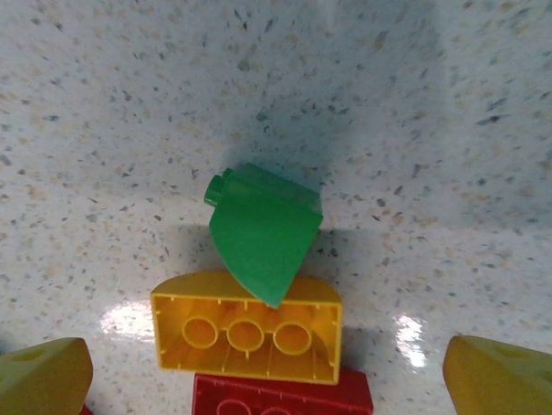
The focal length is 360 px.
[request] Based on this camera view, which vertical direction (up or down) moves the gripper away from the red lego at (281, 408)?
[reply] up
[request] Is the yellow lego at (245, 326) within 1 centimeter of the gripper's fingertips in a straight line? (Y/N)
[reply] N
